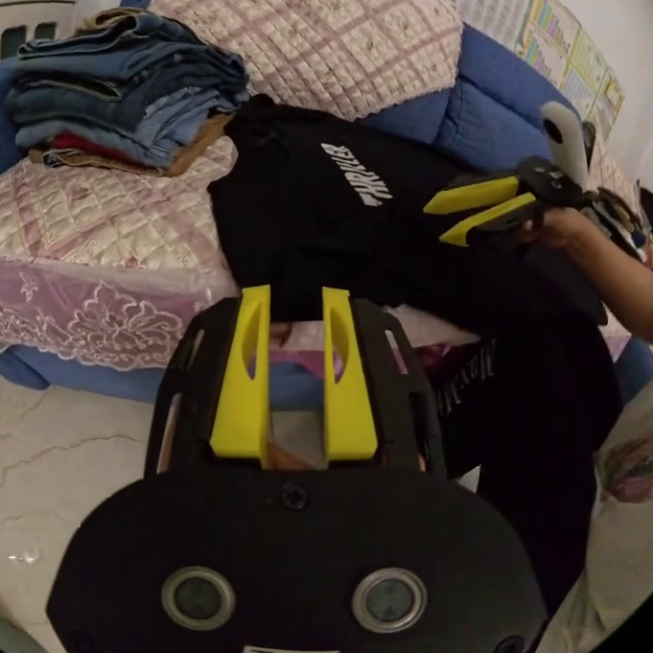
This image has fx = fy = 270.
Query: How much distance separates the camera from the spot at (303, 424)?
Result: I'd estimate 129.9 centimeters.
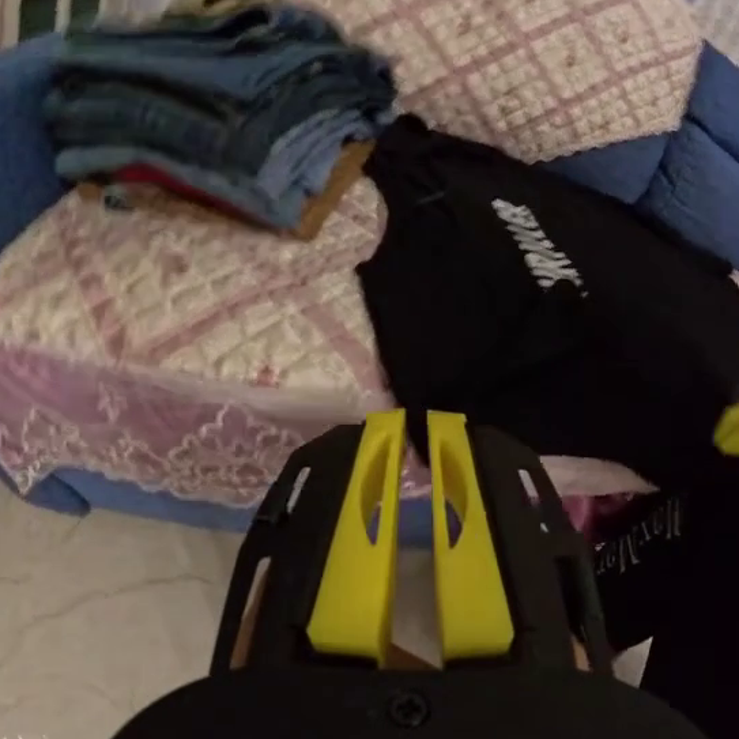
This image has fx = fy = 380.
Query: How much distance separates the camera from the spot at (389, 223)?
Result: I'd estimate 74.0 centimeters.
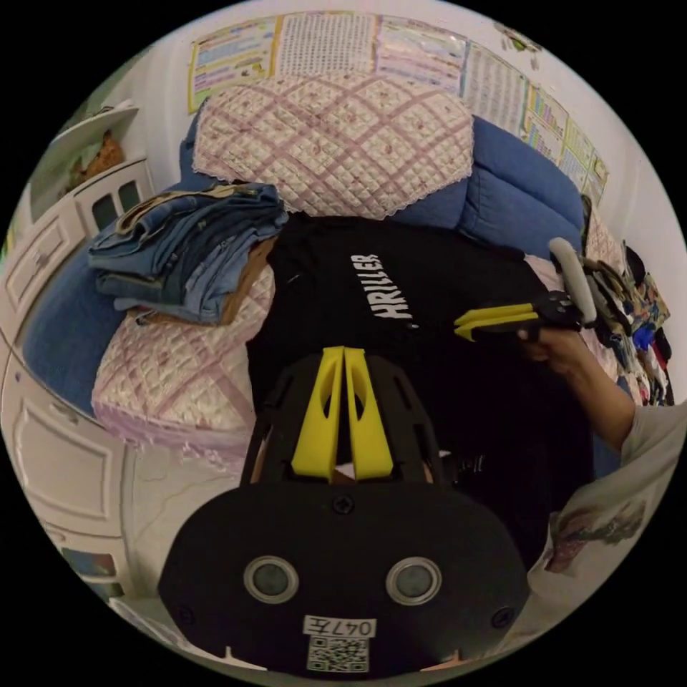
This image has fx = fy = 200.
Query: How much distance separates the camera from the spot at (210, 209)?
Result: I'd estimate 41.9 centimeters.
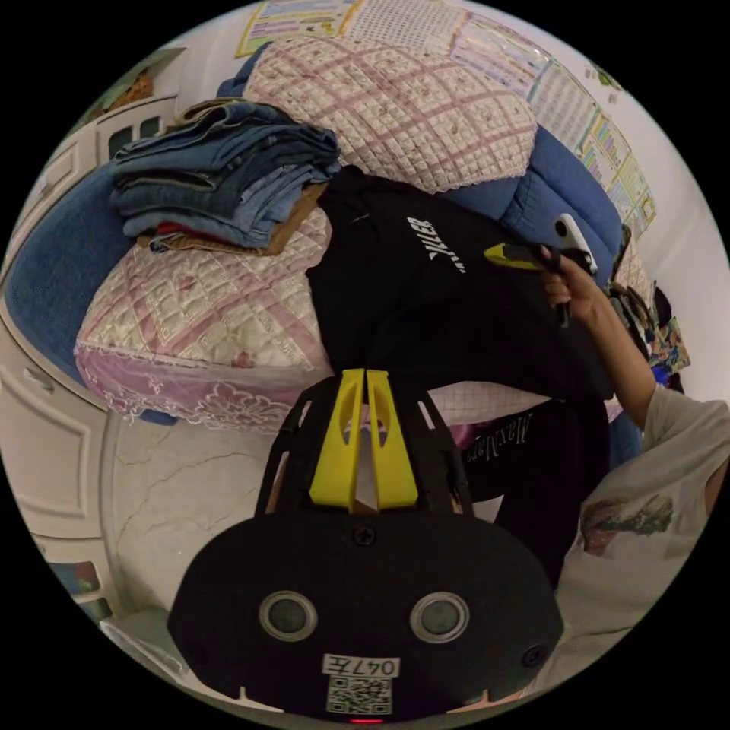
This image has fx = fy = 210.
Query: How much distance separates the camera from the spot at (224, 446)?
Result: I'd estimate 103.4 centimeters.
